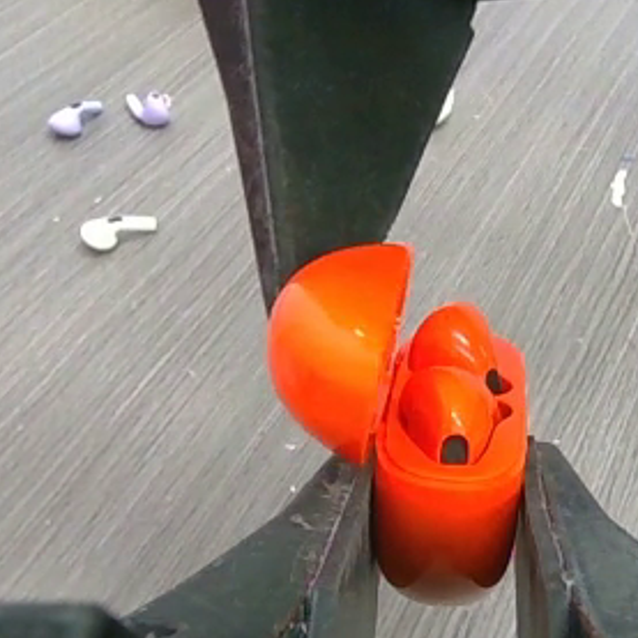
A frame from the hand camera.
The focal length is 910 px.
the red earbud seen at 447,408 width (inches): 0.5
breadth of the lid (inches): 0.7
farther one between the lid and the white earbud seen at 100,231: white earbud
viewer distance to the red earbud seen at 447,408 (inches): 4.7
